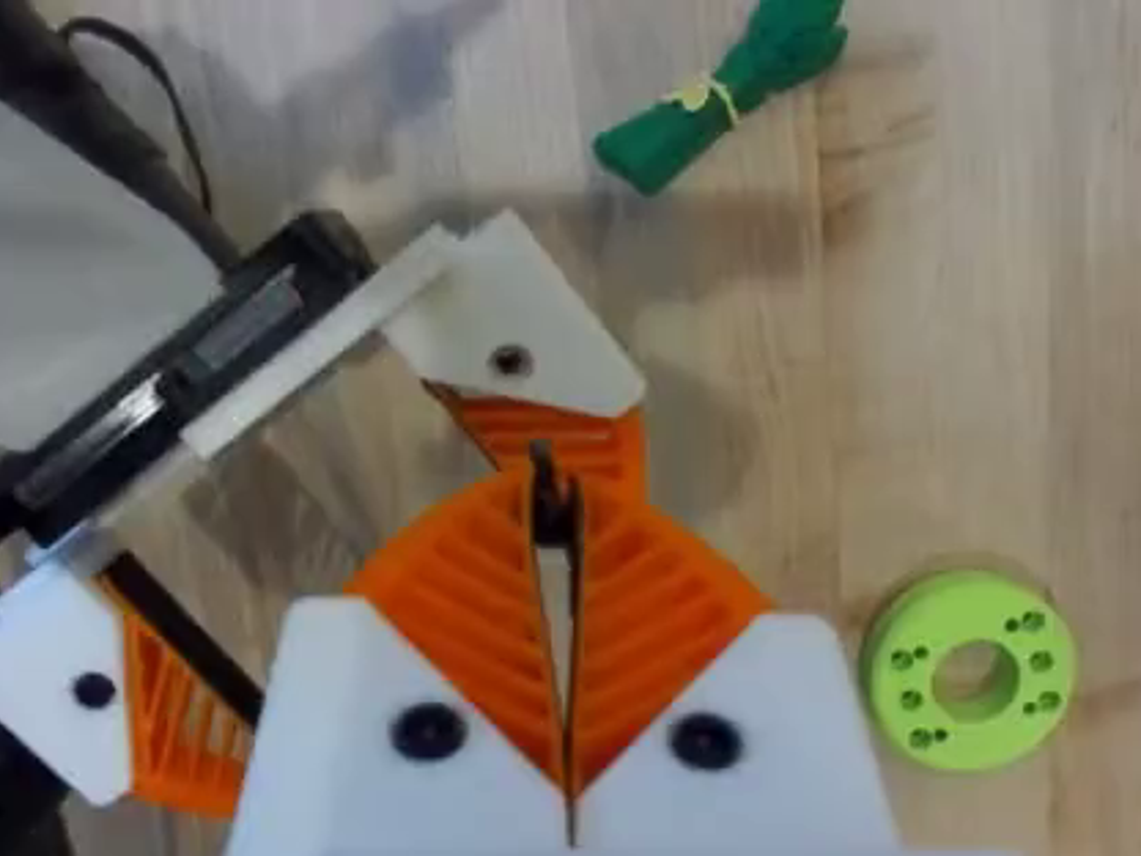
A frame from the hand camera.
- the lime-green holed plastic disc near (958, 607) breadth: 9 cm
